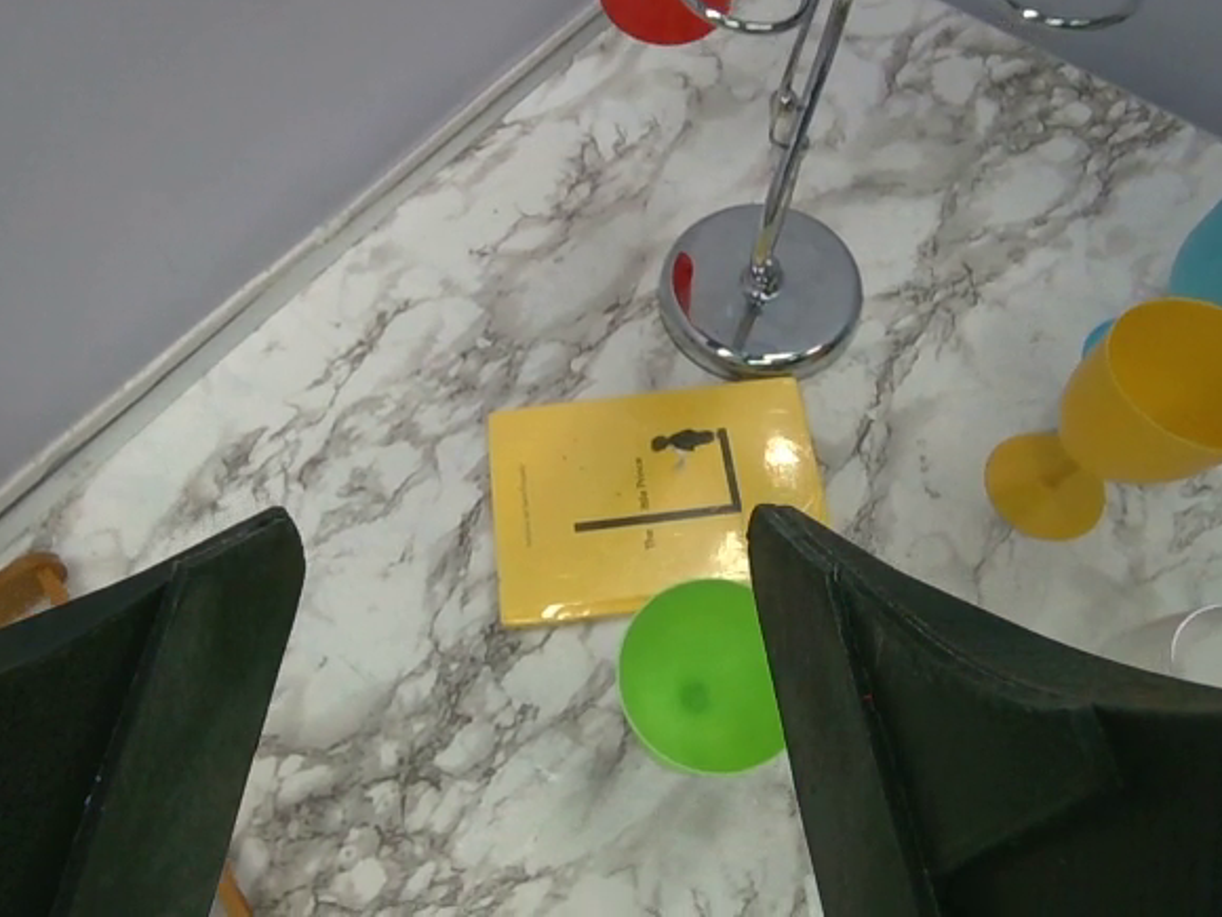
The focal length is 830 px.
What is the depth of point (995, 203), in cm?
63.4
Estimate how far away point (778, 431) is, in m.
0.556
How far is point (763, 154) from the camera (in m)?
0.669
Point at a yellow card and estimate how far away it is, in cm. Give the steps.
Pixel: (624, 496)
Opposite edges: (496, 520), (820, 481)
Apparent size = √((820 - 496)² + (520 - 481)²) = 326 px
Real size ≈ 21.4 cm
Distance = focal length · real size / apparent size = 830 · 21.4 / 326 = 54.5 cm
